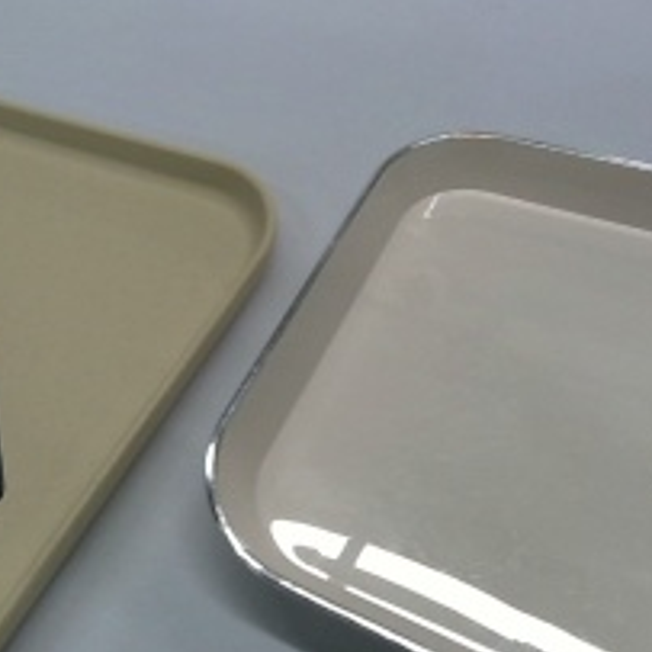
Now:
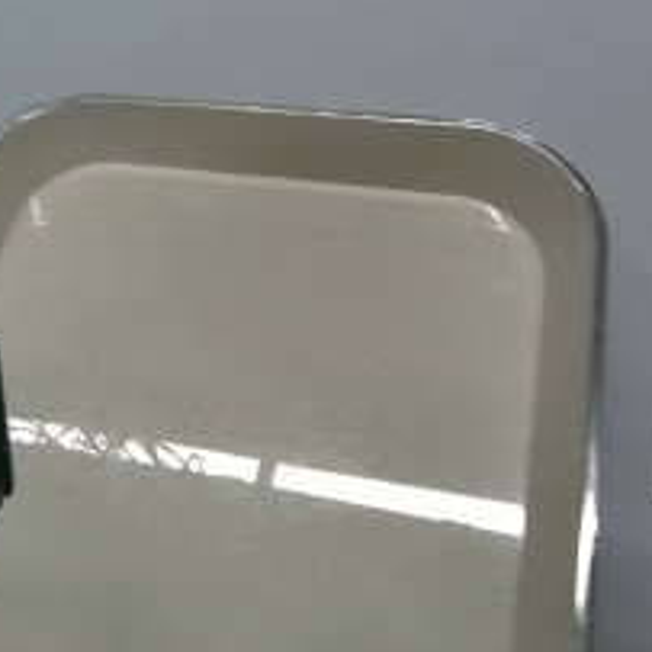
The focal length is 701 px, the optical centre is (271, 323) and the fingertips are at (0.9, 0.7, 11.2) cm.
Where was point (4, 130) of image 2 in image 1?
[409, 152]
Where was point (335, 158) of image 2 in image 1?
out of view
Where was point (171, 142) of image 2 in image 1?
[541, 183]
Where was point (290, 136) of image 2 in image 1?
out of view
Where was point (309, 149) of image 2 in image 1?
out of view
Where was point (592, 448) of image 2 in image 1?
out of view
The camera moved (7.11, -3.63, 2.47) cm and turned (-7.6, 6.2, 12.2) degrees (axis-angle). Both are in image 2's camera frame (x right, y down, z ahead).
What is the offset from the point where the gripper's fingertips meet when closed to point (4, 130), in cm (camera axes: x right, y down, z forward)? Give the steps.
Match in image 1: (409, 152)
Lens distortion: small
Without the rotation = (409, 152) rotated by (7.6, -6.2, -12.2) degrees = (286, 35)
Shift in x = 286 - 4 = 282 px
Pixels from centre = 286 - 271 = 15 px
Depth = (focal length * move right - pixels from centre * move ahead) / shift = (701 * 7.11 - 15 * 2.47) / 282 = (4984.11 - 37.05) / 282 = 4947.06 / 282 = 17.5 cm
Right of the camera = (x - centre x) * depth / focal length = (4 - 271) * 17.5 / 701 = -6.7 cm
Down from the camera = (y - centre y) * depth / focal length = (130 - 323) * 17.5 / 701 = -4.8 cm
From the fingertips = (right, down, depth) - fingertips = (-6.7, -4.8, 17.5) - (0.9, 0.7, 11.2) = (-7.6, -5.5, 6.3) cm
Between the fingers? no
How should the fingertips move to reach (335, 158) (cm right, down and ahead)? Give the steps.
Match in image 1: out of view, so can't triangulate
Depth by eye ~ 17.3 cm
Right of the camera = (x - centre x) * depth / focal length = (335 - 271) * 17.3 / 701 = 1.6 cm
Down from the camera = (y - centre y) * depth / focal length = (158 - 323) * 17.3 / 701 = -4.1 cm
From the fingertips = (right, down, depth) - fingertips = (1.6, -4.1, 17.3) - (0.9, 0.7, 11.2) = (0.7, -4.8, 6.1) cm
Between the fingers? no
